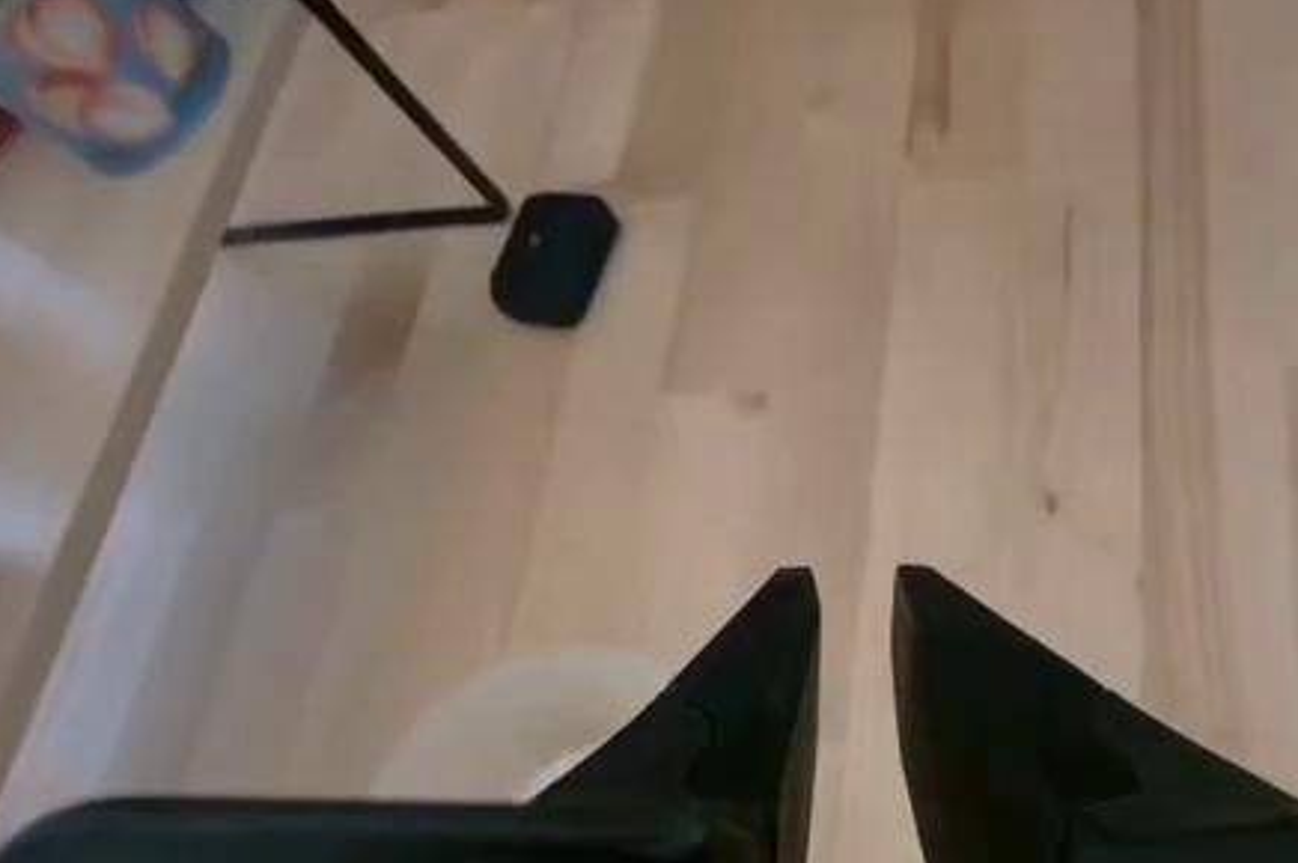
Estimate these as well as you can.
To grasp the small black block located at (561, 236), the gripper must open about 4.5 centimeters.
End to end, the small black block located at (561, 236) spans about 6.3 centimeters.
The camera depth at the small black block located at (561, 236) is 43.4 centimeters.
